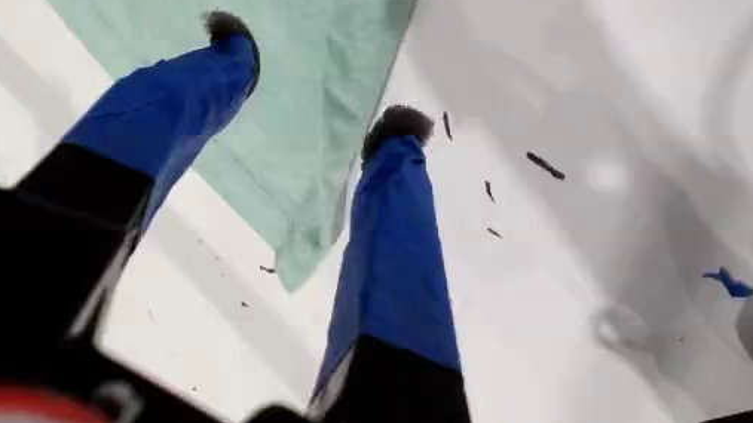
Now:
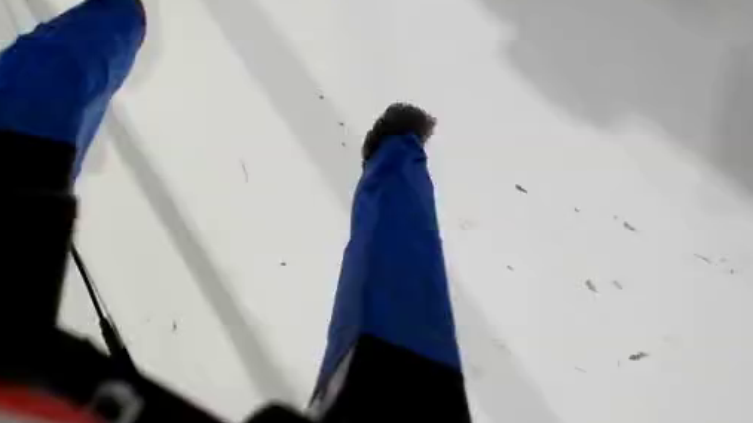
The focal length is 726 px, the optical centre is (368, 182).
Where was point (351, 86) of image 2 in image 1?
[206, 198]
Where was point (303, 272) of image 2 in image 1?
[198, 362]
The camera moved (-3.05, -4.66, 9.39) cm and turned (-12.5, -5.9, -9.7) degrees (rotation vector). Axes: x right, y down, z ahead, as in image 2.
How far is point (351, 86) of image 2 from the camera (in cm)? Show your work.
Match in image 1: (206, 198)
Lens distortion: small
With the camera's turn undone = (206, 198) rotated by (12.5, 5.9, 9.7) degrees = (293, 18)
Shift in y = 18 - 86 = -68 px
Pixels from centre = 18 - 182 = -164 px
Depth = (focal length * move down - pixels from centre * move ahead) / shift = (726 * (-4.66) - (-164) * 9.39) / (-68) = (-3383.16 - (-1539.96)) / (-68) = -1843.2 / (-68) = 27.1 cm
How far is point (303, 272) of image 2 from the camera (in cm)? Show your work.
Match in image 1: (198, 362)
Lens distortion: small
With the camera's turn undone = (198, 362) rotated by (12.5, 5.9, 9.7) degrees = (265, 175)
Shift in y = 175 - 272 = -97 px
Pixels from centre = 175 - 182 = -7 px
Depth = (focal length * move down - pixels from centre * move ahead) / shift = (726 * (-4.66) - (-7) * 9.39) / (-97) = (-3383.16 - (-65.73)) / (-97) = -3317.43 / (-97) = 34.2 cm
